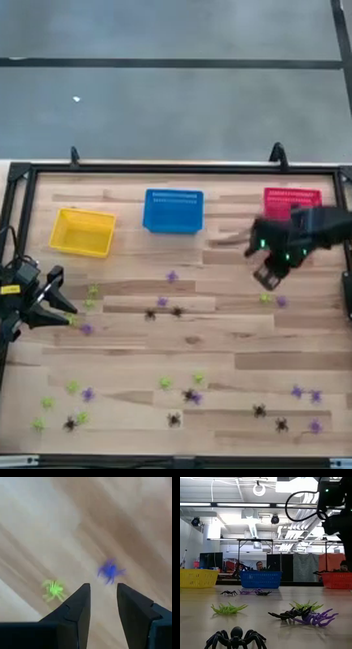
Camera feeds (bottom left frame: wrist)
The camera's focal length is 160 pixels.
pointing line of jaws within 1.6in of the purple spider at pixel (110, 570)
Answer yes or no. Yes
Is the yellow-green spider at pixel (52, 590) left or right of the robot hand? Left
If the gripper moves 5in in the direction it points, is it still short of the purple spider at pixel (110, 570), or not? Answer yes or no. No
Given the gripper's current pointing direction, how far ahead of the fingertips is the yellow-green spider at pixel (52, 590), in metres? 0.077m
